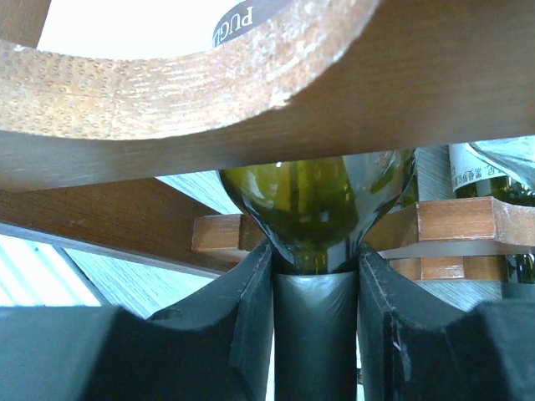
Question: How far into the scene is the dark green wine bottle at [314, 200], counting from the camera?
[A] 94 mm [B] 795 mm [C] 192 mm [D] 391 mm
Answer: A

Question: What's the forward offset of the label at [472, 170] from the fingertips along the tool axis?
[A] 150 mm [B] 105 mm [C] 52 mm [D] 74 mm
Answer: D

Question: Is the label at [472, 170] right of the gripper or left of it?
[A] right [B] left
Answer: A

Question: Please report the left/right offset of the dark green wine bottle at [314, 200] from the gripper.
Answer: 1 mm to the right

